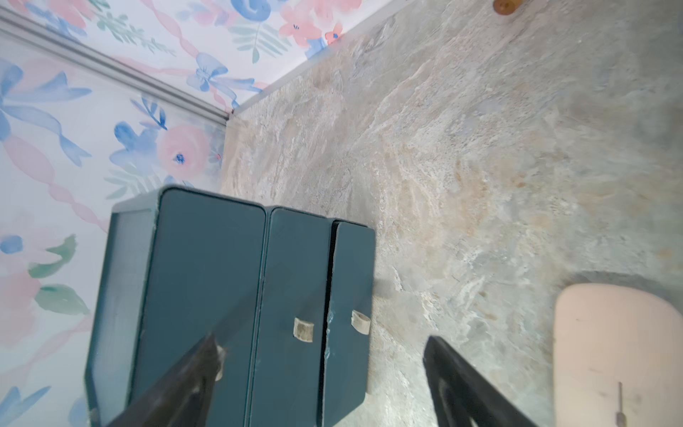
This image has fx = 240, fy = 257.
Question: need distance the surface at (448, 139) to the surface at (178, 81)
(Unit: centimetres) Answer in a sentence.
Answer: Between the surface at (448, 139) and the surface at (178, 81), the distance is 62.1 centimetres.

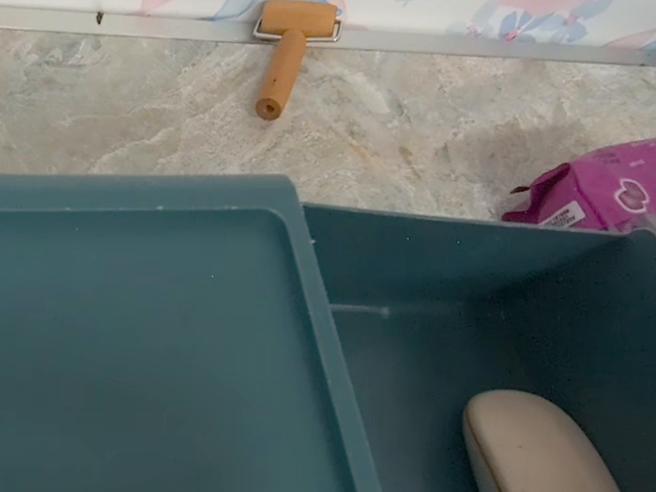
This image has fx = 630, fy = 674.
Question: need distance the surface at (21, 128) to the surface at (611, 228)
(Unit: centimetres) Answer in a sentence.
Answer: Between the surface at (21, 128) and the surface at (611, 228), the distance is 40.4 centimetres.

